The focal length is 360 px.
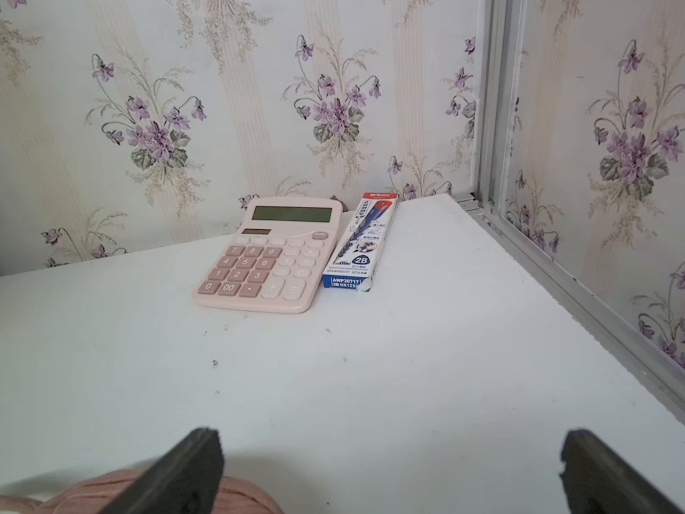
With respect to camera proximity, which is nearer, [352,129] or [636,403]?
[636,403]

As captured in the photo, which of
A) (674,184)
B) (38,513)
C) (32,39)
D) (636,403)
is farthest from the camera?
(32,39)

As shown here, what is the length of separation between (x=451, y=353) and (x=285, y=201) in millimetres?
261

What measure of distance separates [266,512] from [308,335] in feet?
0.465

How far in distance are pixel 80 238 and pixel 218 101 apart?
0.240 meters

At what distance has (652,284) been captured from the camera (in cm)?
30.6

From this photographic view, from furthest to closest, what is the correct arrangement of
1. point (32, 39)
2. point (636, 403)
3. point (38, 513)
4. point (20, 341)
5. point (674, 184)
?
1. point (32, 39)
2. point (20, 341)
3. point (674, 184)
4. point (636, 403)
5. point (38, 513)

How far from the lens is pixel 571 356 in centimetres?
25.6

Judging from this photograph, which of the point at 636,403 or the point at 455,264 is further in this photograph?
the point at 455,264

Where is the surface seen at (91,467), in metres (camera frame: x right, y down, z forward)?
(-0.155, 0.122, 0.250)

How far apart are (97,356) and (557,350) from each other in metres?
0.377

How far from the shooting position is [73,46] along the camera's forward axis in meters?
0.406

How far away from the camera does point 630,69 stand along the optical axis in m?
0.293

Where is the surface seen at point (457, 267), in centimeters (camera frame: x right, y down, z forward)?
(12.1, 1.0, 36.0)

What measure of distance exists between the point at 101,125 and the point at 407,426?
0.453 metres

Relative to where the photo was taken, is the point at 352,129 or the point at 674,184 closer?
the point at 674,184

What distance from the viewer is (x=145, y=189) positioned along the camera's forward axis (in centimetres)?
48.1

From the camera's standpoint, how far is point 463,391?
0.814ft

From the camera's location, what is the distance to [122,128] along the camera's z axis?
1.471 ft

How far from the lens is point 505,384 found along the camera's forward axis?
247 mm

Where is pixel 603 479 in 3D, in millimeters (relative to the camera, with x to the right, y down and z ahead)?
(55, 44, 71)

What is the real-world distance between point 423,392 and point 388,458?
0.050 m

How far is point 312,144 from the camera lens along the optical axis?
1.598 ft
